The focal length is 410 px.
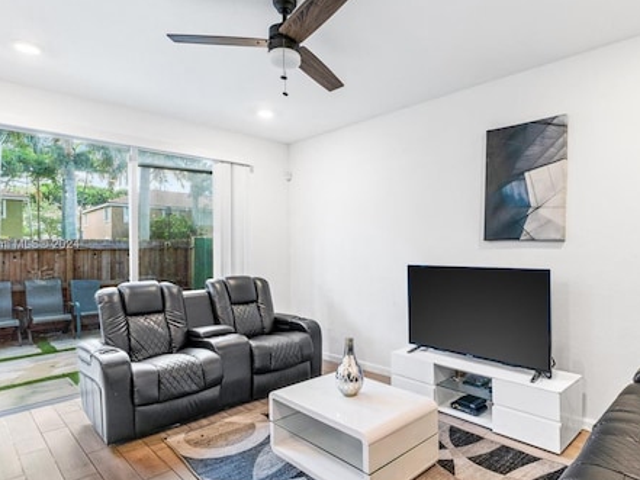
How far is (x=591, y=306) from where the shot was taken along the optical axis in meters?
2.60

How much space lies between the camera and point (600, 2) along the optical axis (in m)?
2.08

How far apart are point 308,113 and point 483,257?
218cm

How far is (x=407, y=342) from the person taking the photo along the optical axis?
3.79 metres

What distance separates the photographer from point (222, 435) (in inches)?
112

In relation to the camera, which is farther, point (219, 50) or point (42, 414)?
point (42, 414)

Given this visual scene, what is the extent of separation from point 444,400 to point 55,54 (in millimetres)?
3744

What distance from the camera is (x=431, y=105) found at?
3.59 metres

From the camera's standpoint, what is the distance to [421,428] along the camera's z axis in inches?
87.1

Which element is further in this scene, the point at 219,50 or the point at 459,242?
the point at 459,242

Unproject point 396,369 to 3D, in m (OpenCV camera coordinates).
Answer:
(0.65, 1.08, 3.34)

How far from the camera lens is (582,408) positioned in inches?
104

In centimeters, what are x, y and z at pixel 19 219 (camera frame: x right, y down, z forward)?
(-243, -16, 359)

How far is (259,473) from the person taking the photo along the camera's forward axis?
2.34 meters

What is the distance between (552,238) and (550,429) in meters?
1.27

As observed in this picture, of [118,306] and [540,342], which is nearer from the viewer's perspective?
[540,342]

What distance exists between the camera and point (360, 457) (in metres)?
2.22

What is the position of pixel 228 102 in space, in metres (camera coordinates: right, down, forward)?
(-0.81, -1.24, 3.80)

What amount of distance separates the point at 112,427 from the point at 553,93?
374 centimetres

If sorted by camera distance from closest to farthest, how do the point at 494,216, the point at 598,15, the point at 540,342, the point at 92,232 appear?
the point at 598,15 < the point at 540,342 < the point at 494,216 < the point at 92,232

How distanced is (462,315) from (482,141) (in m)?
1.42

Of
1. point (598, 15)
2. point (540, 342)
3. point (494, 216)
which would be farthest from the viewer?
point (494, 216)

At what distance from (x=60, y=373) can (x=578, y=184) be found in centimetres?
467
